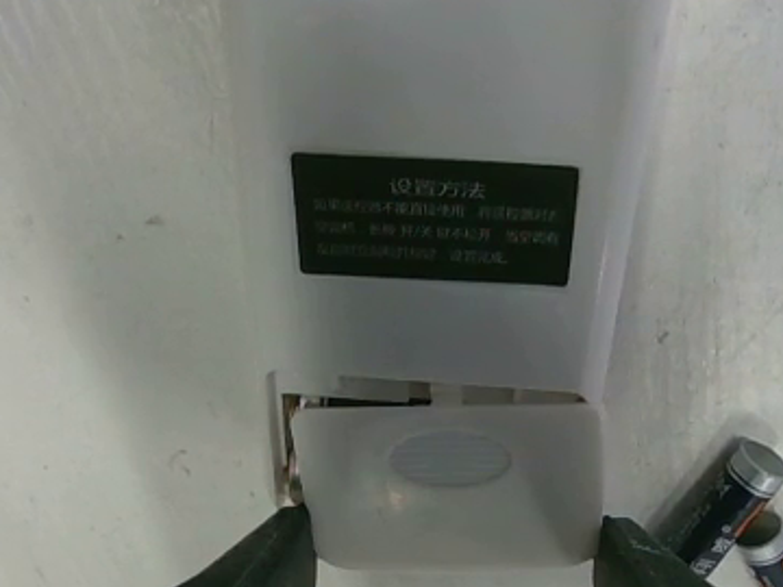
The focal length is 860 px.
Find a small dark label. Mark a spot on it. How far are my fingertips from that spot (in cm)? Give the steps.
Where the fingertips would meet: pixel (454, 524), depth ≈ 14.9 cm
Small dark label: pixel (377, 218), depth ≈ 11.3 cm
Ahead = object depth - fingertip depth = 11.3 - 14.9 = -3.6 cm
Right of the fingertips ≈ -1.0 cm
Down from the fingertips ≈ -4.5 cm
Distance = √(ahead² + right² + down²) = √((-3.6)² + (-1.0)² + (-4.5)²) = 5.8 cm
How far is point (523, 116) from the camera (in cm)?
10.5
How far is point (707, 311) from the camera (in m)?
0.138
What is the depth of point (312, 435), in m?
0.134
